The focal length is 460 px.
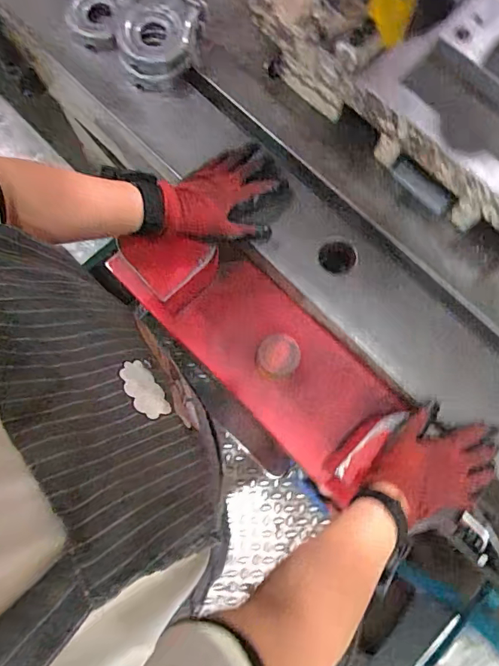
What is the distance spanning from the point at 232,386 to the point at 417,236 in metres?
0.34

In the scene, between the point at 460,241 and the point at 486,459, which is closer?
the point at 486,459

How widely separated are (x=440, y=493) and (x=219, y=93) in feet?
2.02

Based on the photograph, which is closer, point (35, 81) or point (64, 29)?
point (64, 29)

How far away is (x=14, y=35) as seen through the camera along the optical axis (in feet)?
2.51

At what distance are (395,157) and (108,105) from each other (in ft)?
1.39

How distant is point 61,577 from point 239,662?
13.0cm

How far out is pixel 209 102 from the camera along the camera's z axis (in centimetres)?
68.1

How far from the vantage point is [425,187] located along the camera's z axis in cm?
61.9

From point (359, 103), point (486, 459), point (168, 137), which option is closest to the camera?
point (486, 459)

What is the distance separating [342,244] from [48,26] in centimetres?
56.0

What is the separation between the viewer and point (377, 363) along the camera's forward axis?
60.7 centimetres

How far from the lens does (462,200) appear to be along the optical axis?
23.40 inches

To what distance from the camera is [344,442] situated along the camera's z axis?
0.62m

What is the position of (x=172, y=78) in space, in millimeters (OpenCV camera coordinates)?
(-113, -372, 678)

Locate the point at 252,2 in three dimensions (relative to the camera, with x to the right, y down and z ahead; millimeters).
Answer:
(4, -444, 623)

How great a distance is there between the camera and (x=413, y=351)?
61.0 cm

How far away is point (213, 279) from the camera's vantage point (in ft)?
2.12

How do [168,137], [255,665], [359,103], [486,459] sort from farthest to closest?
[168,137], [359,103], [486,459], [255,665]

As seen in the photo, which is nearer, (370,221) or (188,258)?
(188,258)

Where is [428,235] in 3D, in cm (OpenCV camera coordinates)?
(25.5, -13.9, 66.1)

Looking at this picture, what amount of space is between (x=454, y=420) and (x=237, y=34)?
618mm

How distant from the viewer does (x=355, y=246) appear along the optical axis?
63.1 cm
